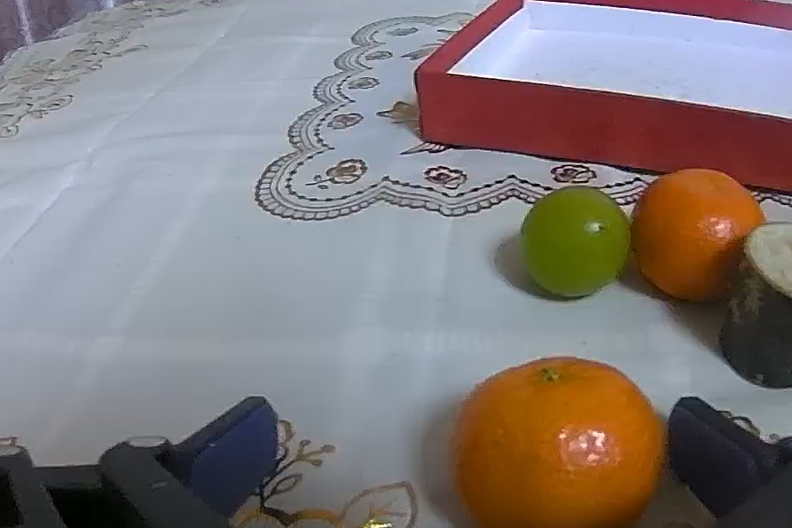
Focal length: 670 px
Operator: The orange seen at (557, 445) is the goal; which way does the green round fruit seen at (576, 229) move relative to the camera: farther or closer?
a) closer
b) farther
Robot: a) closer
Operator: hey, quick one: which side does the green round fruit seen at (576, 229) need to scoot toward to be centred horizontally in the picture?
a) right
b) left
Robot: b) left
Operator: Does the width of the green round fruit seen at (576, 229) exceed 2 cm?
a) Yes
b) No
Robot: a) Yes
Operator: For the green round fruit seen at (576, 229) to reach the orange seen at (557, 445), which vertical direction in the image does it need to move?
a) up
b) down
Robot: b) down
